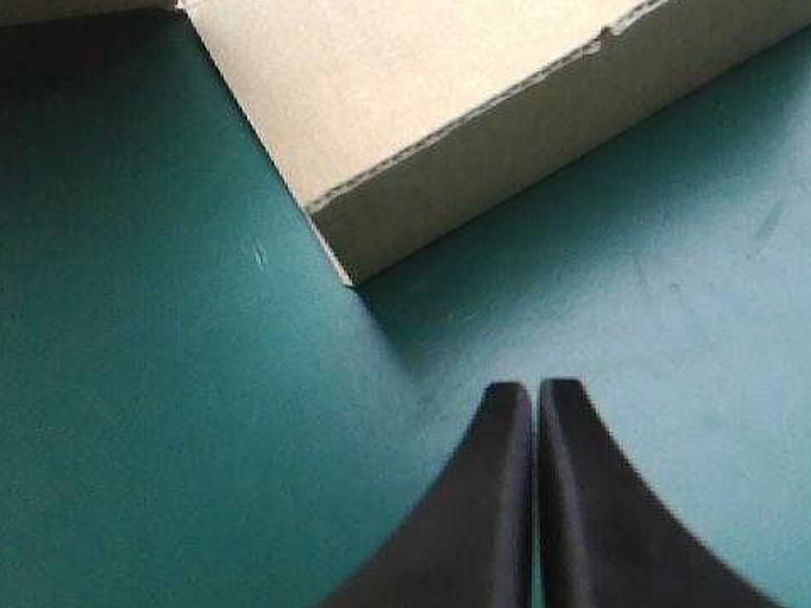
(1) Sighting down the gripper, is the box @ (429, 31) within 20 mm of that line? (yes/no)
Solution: No
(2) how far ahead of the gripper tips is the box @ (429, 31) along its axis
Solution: 151 mm
